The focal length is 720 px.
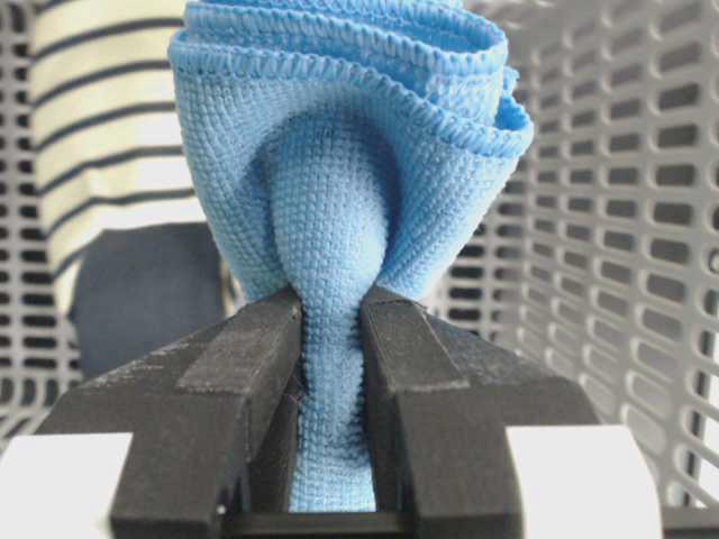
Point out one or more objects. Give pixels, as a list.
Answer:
- cloth [337,179]

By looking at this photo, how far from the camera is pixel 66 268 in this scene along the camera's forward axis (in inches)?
13.80
